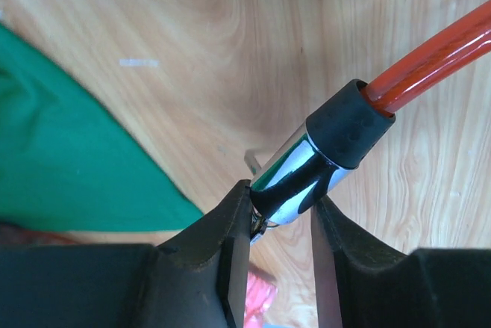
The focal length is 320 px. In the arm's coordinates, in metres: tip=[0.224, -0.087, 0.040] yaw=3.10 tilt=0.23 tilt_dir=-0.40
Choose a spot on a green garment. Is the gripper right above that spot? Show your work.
Green garment: pixel (64, 175)
Going straight down, the gripper lands at: (302, 142)
Gap right in the image ≈ -0.185 m
Gap up in the image ≈ -0.072 m
Image right, in the arm's axes = (cos(yaw), sin(yaw)) = (cos(3.10), sin(3.10)) = (-0.999, 0.042)
Image up, in the arm's axes = (-sin(yaw), cos(yaw)) = (-0.042, -0.999)
Move = gap right · image right + gap up · image up = -0.185 · (-0.999, 0.042) + (-0.072) · (-0.042, -0.999) = (0.188, 0.064) m
Target = tip + move = (0.224, -0.087) + (0.188, 0.064) = (0.412, -0.023) m
Length of the move = √(0.188² + 0.064²) = 0.199 m
Lined up (within 0.02 m)? 0.199 ≥ 0.02, so no
